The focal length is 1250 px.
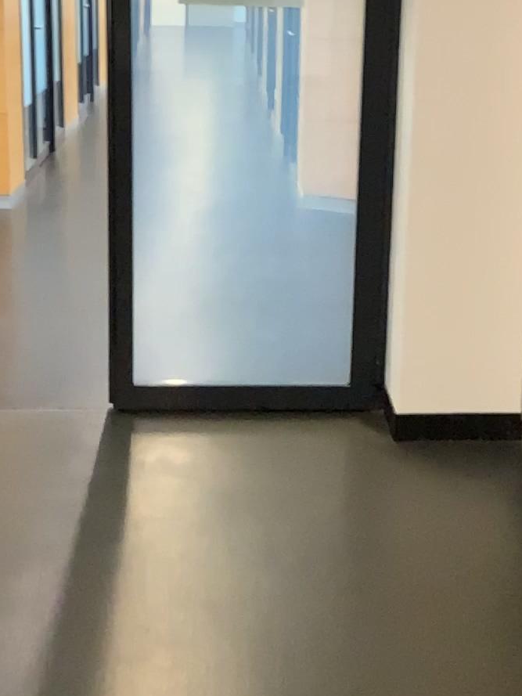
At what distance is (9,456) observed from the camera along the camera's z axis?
4001 mm

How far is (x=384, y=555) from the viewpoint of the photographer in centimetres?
342

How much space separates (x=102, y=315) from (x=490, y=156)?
1458mm

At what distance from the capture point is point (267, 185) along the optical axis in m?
4.25

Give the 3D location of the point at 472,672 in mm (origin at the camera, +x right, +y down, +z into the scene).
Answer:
(480, 732, 2875)

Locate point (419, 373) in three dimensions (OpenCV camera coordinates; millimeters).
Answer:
(534, 86, 4202)

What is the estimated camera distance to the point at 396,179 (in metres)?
4.03

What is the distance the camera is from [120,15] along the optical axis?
408 cm

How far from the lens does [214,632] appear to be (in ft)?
9.96

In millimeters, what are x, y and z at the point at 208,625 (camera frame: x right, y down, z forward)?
(-123, 659, 3061)

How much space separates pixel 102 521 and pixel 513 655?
1.24 m

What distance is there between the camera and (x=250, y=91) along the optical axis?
4142 mm

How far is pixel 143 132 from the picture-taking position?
4.21 m

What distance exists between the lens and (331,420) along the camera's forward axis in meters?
4.35
